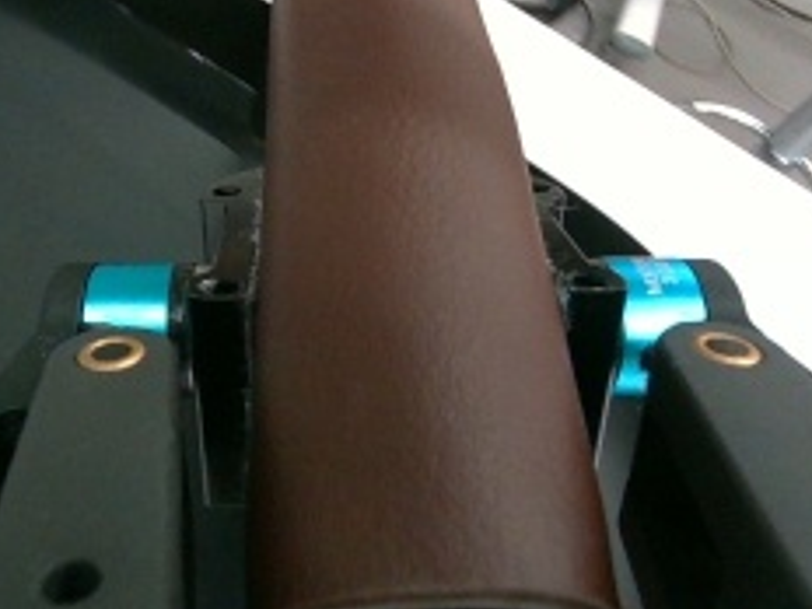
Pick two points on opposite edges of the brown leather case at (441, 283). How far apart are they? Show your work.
Real size ≈ 3.4 cm
Opposite edges: (257, 283), (554, 283)
Apparent size = 554 − 257 = 297 px
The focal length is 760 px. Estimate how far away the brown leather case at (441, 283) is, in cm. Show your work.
Depth = focal length × real size / apparent size = 760 × 3.4 / 297 = 8.7 cm
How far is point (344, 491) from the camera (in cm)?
7.0
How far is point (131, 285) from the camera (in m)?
0.09
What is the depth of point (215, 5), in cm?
19.8
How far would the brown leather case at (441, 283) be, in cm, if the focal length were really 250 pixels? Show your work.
Depth = focal length × real size / apparent size = 250 × 3.4 / 297 = 2.9 cm
